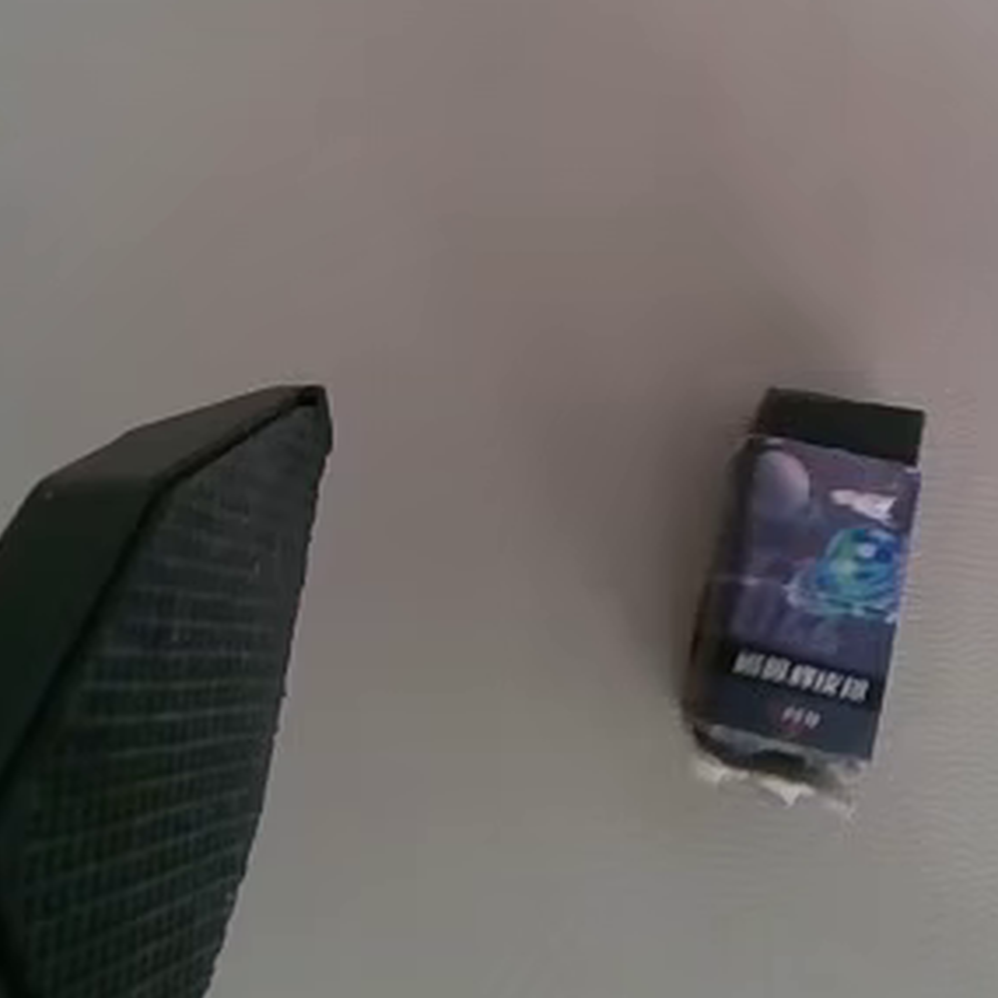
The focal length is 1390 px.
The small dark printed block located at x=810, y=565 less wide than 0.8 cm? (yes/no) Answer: No.
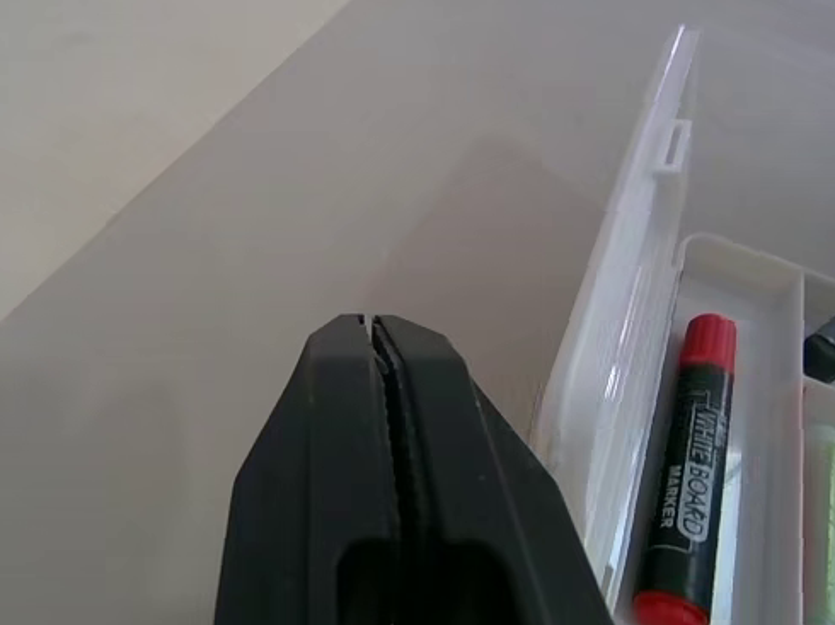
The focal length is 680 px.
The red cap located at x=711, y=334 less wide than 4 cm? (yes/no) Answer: Yes.
